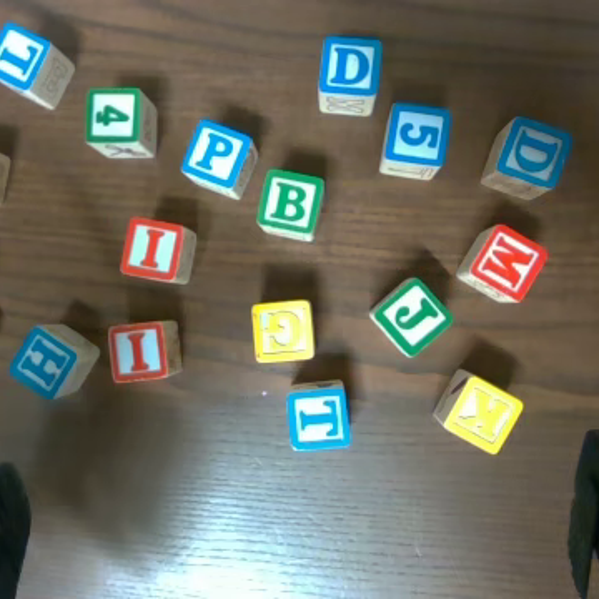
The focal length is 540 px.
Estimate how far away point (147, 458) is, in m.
0.31
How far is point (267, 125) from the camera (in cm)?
31.1
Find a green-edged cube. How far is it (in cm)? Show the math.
Pixel: (292, 198)
Edge pixels: (284, 235), (297, 173)
Size in the image = sqrt((297 - 284)**2 + (235 - 173)**2) = 63 px
True size ~ 3.3 cm
Distance from the camera = focal length * true size / size in the image = 540 * 3.3 / 63 = 28.3 cm
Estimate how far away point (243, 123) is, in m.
0.31
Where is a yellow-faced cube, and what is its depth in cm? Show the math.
Pixel: (283, 340)
Edge pixels: (280, 303), (285, 360)
Size in the image = sqrt((285 - 280)**2 + (360 - 303)**2) = 57 px
True size ~ 2.9 cm
Distance from the camera = focal length * true size / size in the image = 540 * 2.9 / 57 = 27.5 cm
